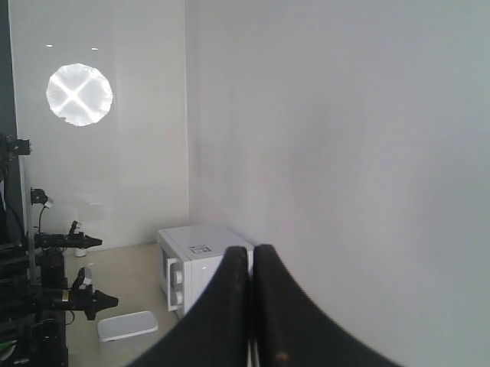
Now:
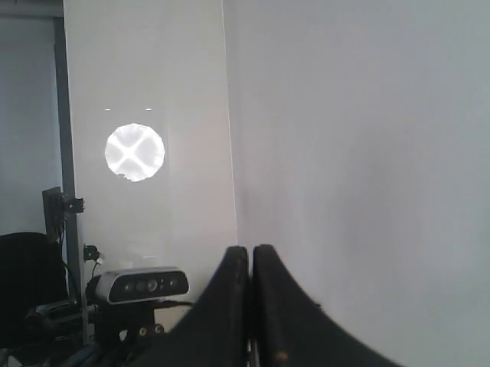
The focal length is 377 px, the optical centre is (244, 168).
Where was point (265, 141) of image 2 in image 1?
[219, 92]
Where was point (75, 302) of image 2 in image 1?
[20, 245]
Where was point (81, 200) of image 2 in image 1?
[27, 142]
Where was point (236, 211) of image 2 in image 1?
[186, 161]
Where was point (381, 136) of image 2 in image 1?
[332, 94]
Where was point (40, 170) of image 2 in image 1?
out of view
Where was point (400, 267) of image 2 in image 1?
[339, 214]
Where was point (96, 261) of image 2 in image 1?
[44, 204]
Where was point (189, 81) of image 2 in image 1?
[141, 22]
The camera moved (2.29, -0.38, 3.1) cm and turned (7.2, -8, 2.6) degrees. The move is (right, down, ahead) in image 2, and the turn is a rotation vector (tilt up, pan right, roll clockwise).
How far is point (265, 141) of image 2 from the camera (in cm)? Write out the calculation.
Same point in image 1: (219, 92)
Lens distortion: small
Without the rotation = (219, 92) rotated by (-7.2, 8, -2.6) degrees = (269, 140)
Shift in x = 269 - 265 = 4 px, too small to triangulate
Estimated depth ~ 168.0 cm
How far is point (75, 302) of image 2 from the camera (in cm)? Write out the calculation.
Same point in image 1: (20, 245)
Lens distortion: small
Without the rotation = (20, 245) rotated by (-7.2, 8, -2.6) degrees = (84, 297)
Shift in x = 84 - 75 = 9 px, too small to triangulate
Estimated depth ~ 156.5 cm
